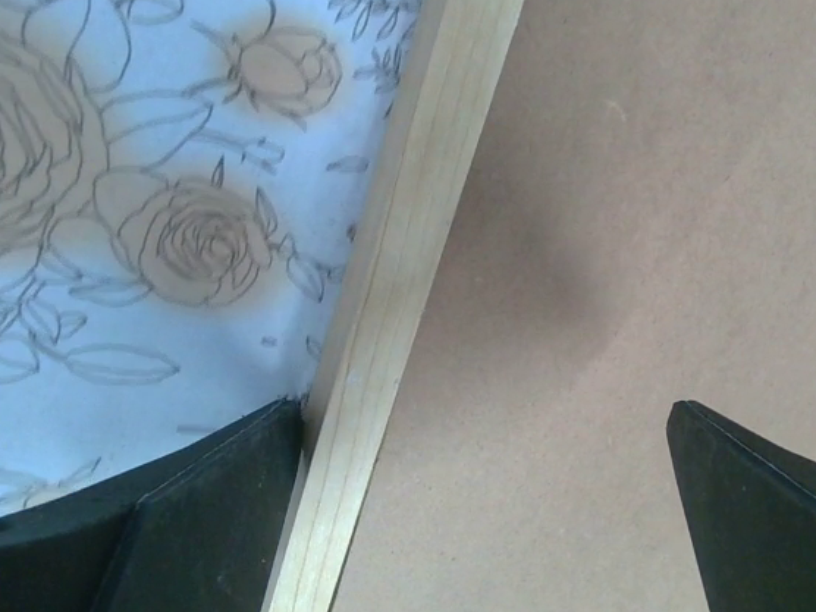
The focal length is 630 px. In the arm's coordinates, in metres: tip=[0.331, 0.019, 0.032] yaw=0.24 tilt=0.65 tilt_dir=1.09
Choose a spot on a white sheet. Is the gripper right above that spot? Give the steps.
White sheet: pixel (129, 116)
Going straight down, the gripper lands at: (467, 385)
Offset right in the image ≈ -0.063 m
Offset up in the image ≈ 0.066 m
Image right, in the arm's axes = (cos(yaw), sin(yaw)) = (cos(0.24), sin(0.24)) = (0.971, 0.238)
Image up, in the arm's axes = (-sin(yaw), cos(yaw)) = (-0.238, 0.971)
Move = offset right × image right + offset up × image up = -0.063 × (0.971, 0.238) + 0.066 × (-0.238, 0.971) = (-0.077, 0.049) m
New position = tip + move = (0.331, 0.019) + (-0.077, 0.049) = (0.254, 0.068) m
Distance to move = √((-0.077)² + 0.049²) = 0.091 m
Lined up (within 0.02 m)? 0.091 ≥ 0.02, so no
